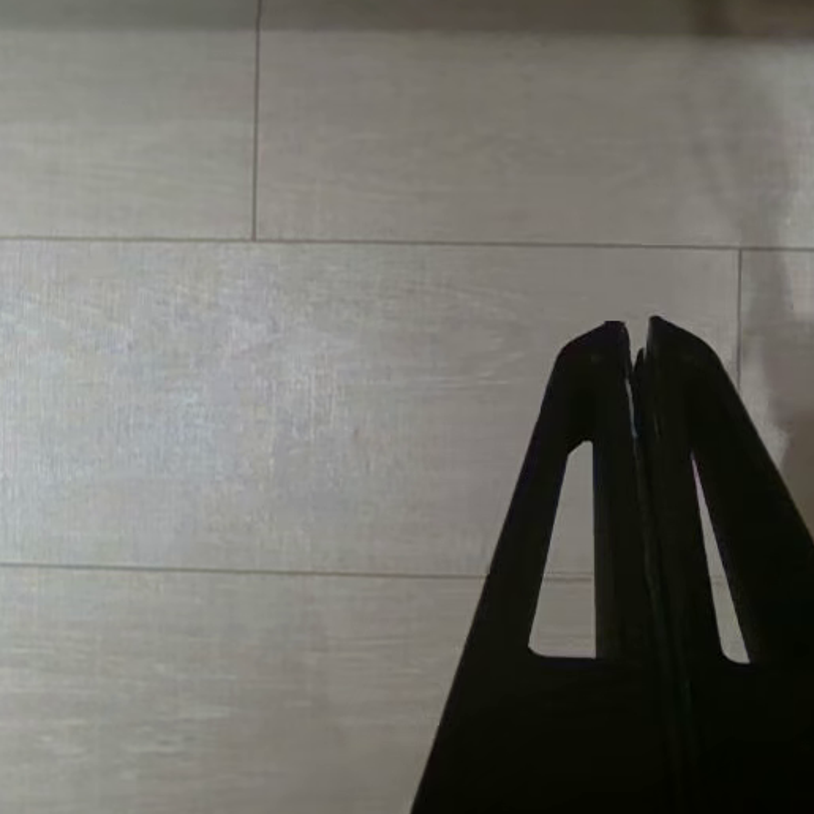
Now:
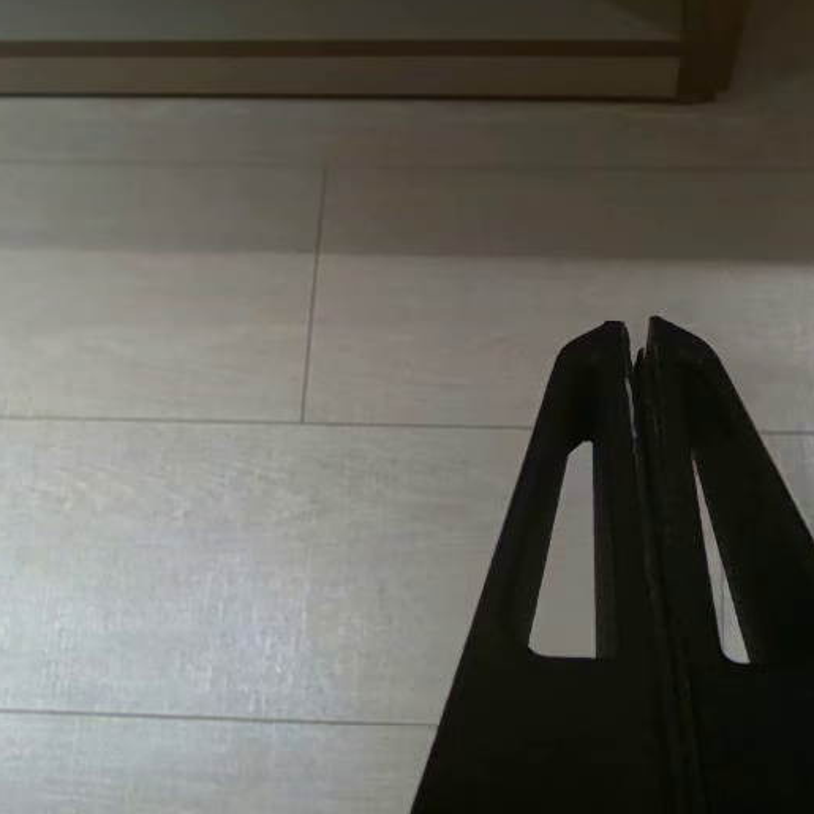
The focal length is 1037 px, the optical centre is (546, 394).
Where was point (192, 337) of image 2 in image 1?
[116, 137]
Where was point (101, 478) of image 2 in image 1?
[29, 307]
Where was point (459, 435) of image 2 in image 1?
[437, 254]
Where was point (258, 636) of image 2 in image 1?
[222, 483]
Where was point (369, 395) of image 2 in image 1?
[330, 207]
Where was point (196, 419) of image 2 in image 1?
[131, 237]
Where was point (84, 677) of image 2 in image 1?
[36, 528]
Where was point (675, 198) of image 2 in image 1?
out of view
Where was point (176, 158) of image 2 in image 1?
out of view
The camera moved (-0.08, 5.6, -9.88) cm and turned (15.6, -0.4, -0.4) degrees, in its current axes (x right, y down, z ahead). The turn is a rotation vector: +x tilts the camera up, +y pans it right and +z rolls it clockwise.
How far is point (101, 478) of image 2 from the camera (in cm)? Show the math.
Match in image 1: (29, 307)
Lens distortion: small
With the camera's turn undone = (29, 307) rotated by (-15.6, 0.4, 0.4) degrees = (31, 588)
Parallax in y = 588 - 478 = 110 px
Pixels from centre = 588 - 394 = 194 px
Depth = (focal length * move down - pixels from centre * move ahead) / parallax = (1037 * 5.6 - 194 * (-9.88)) / 110 = (5807.2 - (-1916.72)) / 110 = 7723.92 / 110 = 70.2 cm
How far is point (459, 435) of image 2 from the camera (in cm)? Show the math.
Match in image 1: (437, 254)
Lens distortion: small
With the camera's turn undone = (437, 254) rotated by (-15.6, 0.4, 0.4) degrees = (444, 537)
Parallax in y = 537 - 435 = 102 px
Pixels from centre = 537 - 394 = 143 px
Depth = (focal length * move down - pixels from centre * move ahead) / parallax = (1037 * 5.6 - 143 * (-9.88)) / 102 = (5807.2 - (-1412.84)) / 102 = 7220.04 / 102 = 70.8 cm
